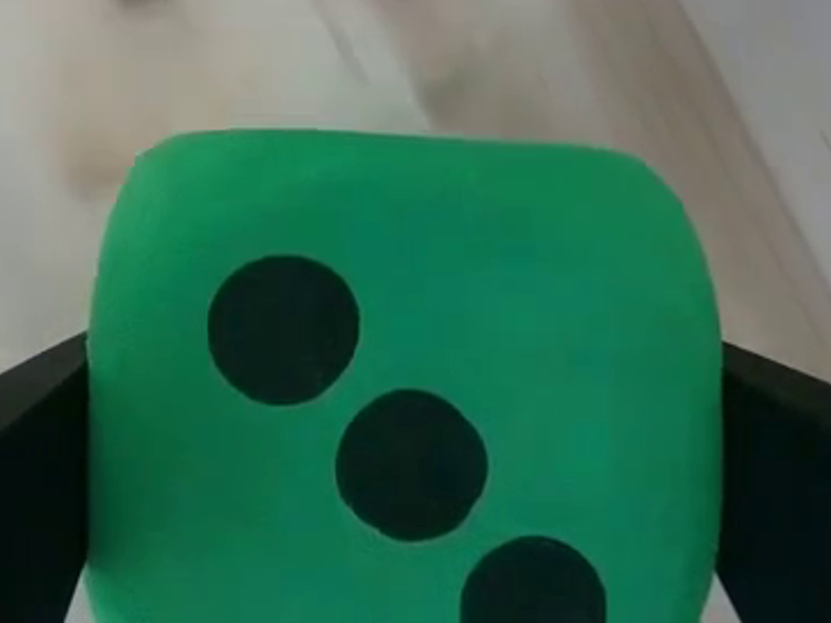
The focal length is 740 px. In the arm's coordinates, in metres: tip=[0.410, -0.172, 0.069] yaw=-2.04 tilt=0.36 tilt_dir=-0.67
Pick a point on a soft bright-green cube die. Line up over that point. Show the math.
Soft bright-green cube die: pixel (402, 418)
Spot straight below the gripper: (392, 348)
Gap right in the image ~ -0.003 m
Gap up in the image ~ -0.003 m
Image right, in the arm's axes = (cos(yaw), sin(yaw)) = (cos(-2.04), sin(-2.04)) = (-0.452, -0.892)
Image up, in the arm's axes = (-sin(yaw), cos(yaw)) = (0.892, -0.452)
Move = gap right * image right + gap up * image up = -0.003 * (-0.452, -0.892) + (-0.003) * (0.892, -0.452) = (-0.001, 0.004) m
New position = tip + move = (0.410, -0.172) + (-0.001, 0.004) = (0.409, -0.168) m
Distance to move = sqrt((-0.001)**2 + 0.004**2) = 0.004 m
Lined up before the move (within 0.02 m)? 0.004 < 0.02, so yes
